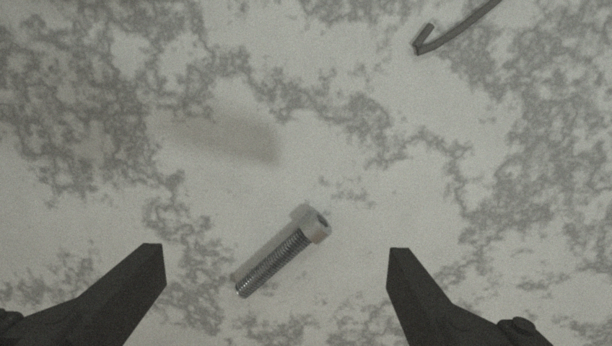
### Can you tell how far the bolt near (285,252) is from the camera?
approx. 230 millimeters

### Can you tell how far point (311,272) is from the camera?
approx. 256 millimeters

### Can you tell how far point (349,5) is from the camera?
approx. 195 millimeters

